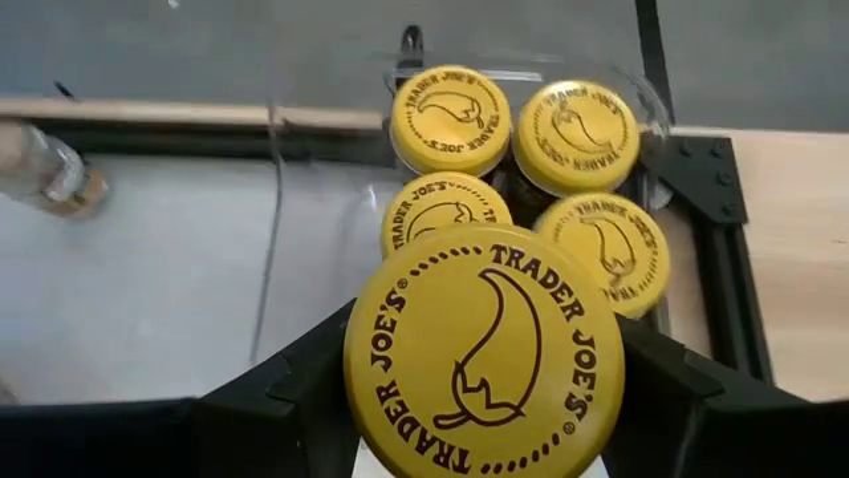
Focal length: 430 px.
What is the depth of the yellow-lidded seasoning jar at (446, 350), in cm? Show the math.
Physical span ≈ 4.8 cm
Opposite edges: (344, 350), (622, 350)
Span in the image = 622 − 344 = 278 px
Depth = focal length × physical span ÷ span in the image = 430 × 4.8 ÷ 278 = 7.4 cm
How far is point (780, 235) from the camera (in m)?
0.28
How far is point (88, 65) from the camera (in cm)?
137.2
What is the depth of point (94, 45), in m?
1.40
